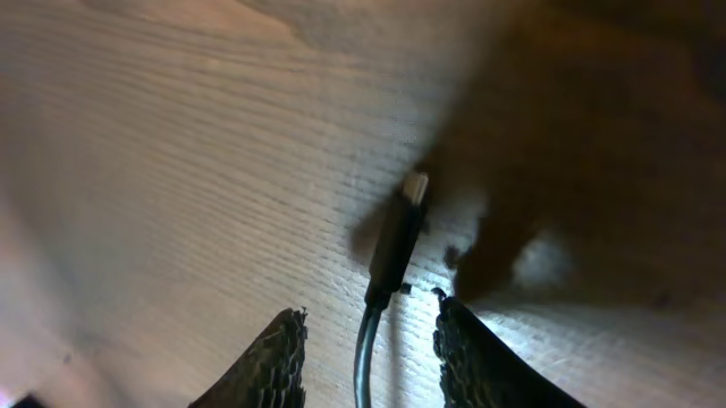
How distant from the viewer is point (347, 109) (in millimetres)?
92

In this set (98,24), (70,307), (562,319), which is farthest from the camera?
(70,307)

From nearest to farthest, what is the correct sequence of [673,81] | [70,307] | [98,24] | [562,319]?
[673,81] < [562,319] < [98,24] < [70,307]

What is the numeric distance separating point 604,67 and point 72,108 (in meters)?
0.178

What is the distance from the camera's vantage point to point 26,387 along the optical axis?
14.31 inches

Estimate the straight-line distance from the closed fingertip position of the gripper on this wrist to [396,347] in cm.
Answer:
2.6

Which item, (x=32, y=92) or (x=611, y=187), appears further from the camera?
(x=32, y=92)

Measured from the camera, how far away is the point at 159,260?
0.160 metres

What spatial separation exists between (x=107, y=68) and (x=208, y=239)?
0.069 meters

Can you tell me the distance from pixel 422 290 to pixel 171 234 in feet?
0.341

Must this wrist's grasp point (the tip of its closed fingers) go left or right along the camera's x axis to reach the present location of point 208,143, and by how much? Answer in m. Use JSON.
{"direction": "left", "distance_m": 0.048}

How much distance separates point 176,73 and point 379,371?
11.6cm

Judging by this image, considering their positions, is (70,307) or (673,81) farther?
(70,307)

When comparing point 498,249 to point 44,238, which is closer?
point 498,249

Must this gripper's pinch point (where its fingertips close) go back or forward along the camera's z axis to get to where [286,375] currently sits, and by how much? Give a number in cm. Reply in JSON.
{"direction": "back", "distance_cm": 2.3}

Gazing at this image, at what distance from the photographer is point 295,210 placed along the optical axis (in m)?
0.112

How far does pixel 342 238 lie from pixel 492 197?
45 millimetres

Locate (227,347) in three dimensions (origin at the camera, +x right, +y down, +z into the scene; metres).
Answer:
(-0.058, 0.064, 0.162)

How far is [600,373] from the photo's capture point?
8.8 centimetres

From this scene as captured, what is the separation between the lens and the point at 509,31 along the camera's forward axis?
0.070 m

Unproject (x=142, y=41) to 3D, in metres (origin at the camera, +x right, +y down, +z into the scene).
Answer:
(-0.068, -0.050, 0.114)

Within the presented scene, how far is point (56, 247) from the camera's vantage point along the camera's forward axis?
206 millimetres

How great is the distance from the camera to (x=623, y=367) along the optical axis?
85mm

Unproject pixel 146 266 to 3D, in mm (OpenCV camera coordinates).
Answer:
(-96, 30, 166)

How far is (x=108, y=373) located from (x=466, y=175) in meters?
0.280

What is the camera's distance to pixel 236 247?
0.132 m

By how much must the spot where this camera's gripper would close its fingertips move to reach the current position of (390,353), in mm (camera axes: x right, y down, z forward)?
(10, 13, 22)
